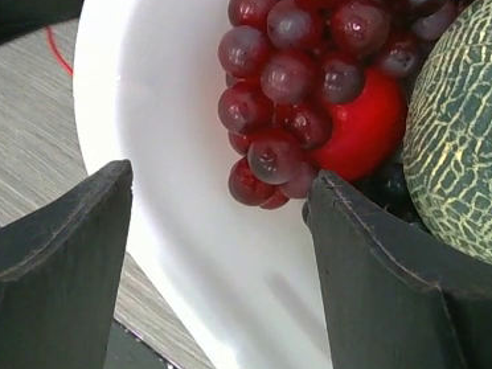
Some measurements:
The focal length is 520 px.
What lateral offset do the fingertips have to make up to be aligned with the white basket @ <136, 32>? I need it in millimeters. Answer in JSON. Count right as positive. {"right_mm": -29}
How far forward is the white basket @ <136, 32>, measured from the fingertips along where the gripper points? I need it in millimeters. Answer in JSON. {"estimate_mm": 56}
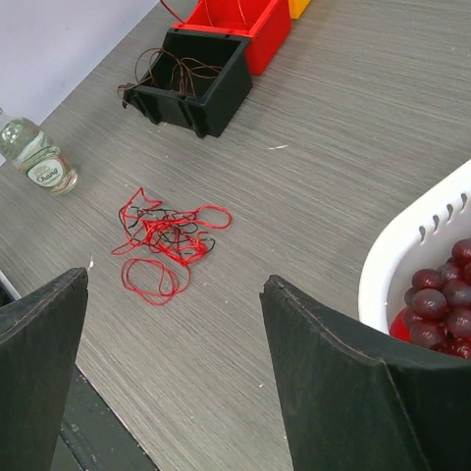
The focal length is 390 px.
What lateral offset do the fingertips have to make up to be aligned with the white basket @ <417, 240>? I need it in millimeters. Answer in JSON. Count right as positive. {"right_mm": 160}
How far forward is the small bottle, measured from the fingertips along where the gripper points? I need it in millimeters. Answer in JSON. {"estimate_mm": 341}
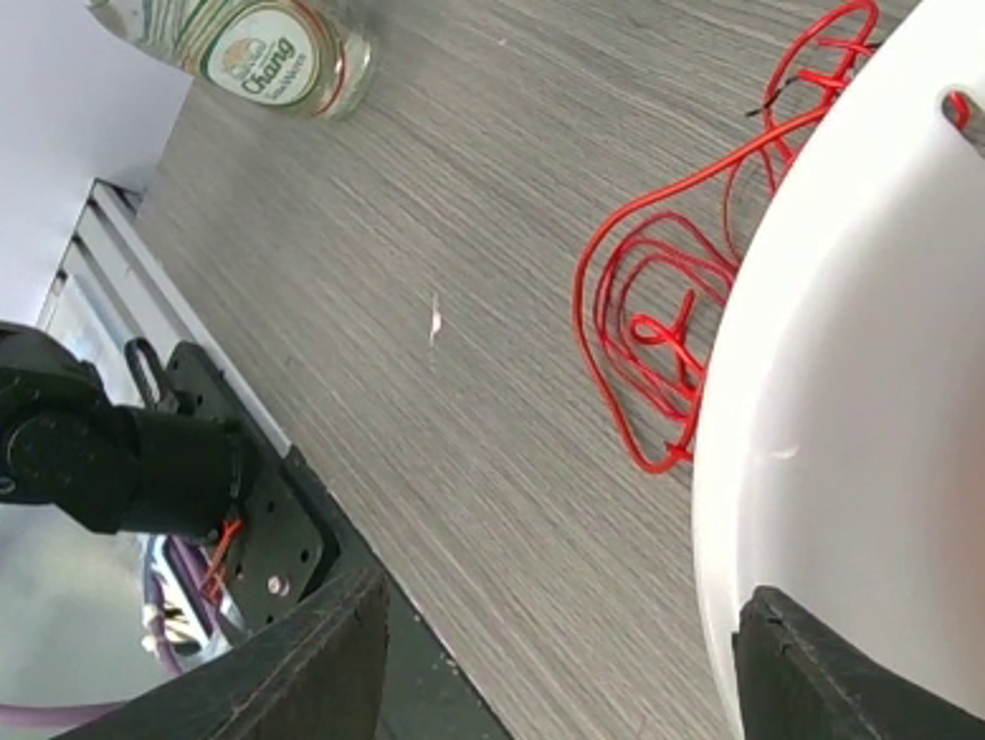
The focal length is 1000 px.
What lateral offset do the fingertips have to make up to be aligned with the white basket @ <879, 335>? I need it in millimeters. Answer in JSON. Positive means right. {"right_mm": 51}
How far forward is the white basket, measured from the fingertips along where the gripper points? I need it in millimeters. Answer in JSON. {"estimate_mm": 38}
